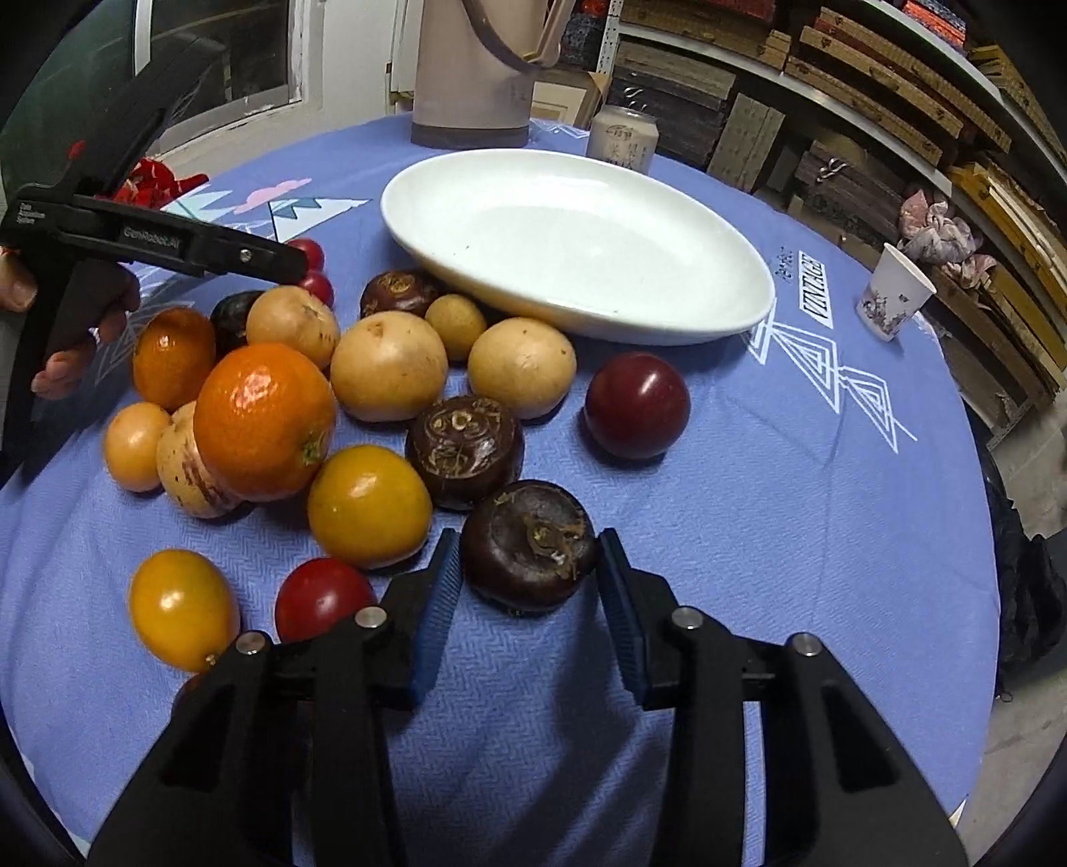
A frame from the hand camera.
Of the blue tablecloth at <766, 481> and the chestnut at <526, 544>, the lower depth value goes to the chestnut.
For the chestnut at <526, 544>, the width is 3.8 cm.
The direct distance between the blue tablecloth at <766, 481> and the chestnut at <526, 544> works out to 12.1 cm.
